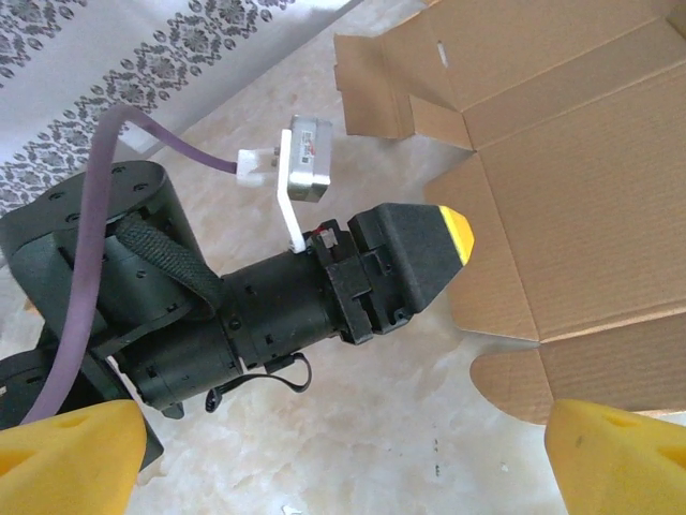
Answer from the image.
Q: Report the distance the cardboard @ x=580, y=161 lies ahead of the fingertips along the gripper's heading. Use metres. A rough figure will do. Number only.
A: 0.21
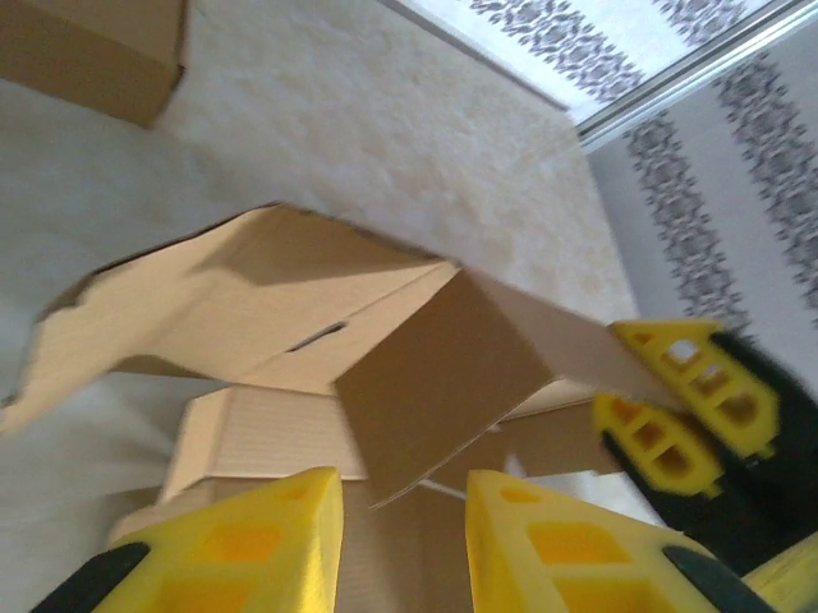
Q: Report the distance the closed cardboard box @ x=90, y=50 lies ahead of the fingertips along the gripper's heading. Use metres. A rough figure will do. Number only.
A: 0.20
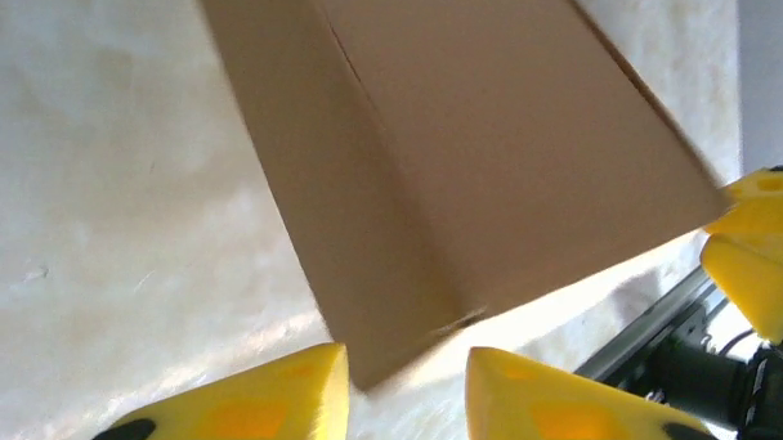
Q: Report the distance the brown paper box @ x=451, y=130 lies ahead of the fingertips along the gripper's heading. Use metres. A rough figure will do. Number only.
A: 0.05
